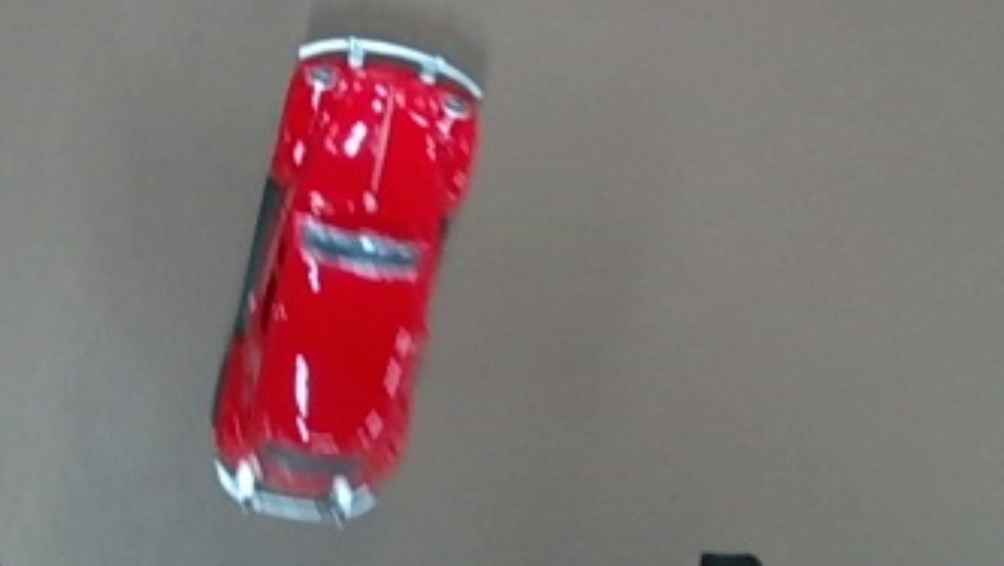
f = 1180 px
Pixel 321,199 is 2.5 cm above the table.
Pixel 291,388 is 2.6 cm above the table.
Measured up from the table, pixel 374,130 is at 2.3 cm.
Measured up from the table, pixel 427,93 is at 1.6 cm.
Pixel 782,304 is 0.0 cm above the table.
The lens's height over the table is 27.7 cm.
